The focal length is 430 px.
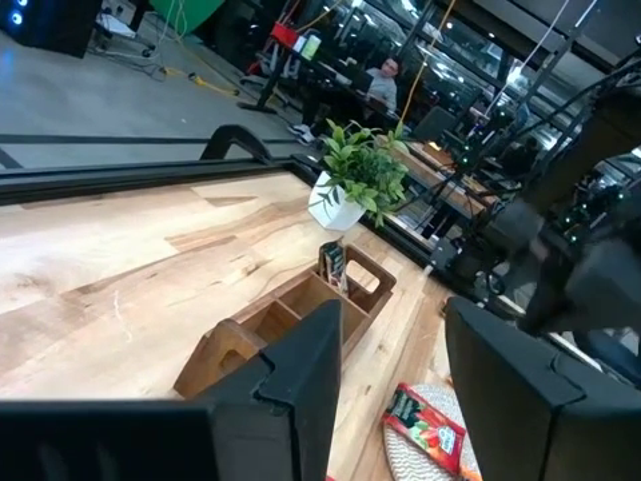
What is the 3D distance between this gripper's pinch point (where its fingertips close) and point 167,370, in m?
0.23

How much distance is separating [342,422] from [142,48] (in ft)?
14.61

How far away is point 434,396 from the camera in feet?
1.37

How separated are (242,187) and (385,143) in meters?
0.22

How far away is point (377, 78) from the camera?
12.345ft

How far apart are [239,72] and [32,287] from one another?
443.4 centimetres

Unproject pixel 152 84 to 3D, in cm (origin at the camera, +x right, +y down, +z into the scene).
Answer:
(-136.8, -127.9, 369.1)

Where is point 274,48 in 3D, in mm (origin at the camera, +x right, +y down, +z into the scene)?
(-414, -1757, 4033)

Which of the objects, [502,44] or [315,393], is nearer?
[315,393]

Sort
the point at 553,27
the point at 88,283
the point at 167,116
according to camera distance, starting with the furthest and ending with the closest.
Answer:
the point at 553,27
the point at 167,116
the point at 88,283

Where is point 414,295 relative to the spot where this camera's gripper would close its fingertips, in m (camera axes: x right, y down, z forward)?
(0.121, 0.062, 0.524)

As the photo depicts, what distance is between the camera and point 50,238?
1.124 feet

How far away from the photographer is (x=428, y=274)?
0.74 meters

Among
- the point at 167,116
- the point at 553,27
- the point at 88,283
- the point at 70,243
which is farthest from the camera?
the point at 553,27

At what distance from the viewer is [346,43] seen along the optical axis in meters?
3.76

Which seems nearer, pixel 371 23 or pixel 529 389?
pixel 529 389

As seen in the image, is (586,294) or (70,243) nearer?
(586,294)

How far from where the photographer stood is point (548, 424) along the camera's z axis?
0.06 m

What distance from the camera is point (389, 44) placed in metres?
3.71

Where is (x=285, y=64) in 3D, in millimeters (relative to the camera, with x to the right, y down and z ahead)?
(-312, -1589, 3975)

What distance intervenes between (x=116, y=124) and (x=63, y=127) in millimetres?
386

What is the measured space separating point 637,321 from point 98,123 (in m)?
2.85

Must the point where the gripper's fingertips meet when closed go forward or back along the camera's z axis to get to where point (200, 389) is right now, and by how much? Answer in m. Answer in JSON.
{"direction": "forward", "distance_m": 0.171}

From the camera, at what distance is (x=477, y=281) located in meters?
0.74

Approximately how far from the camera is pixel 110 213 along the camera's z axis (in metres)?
0.41

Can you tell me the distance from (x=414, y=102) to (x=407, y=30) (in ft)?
1.98

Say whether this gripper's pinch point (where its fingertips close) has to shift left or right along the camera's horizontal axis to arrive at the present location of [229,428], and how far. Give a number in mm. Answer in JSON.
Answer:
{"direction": "left", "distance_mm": 28}
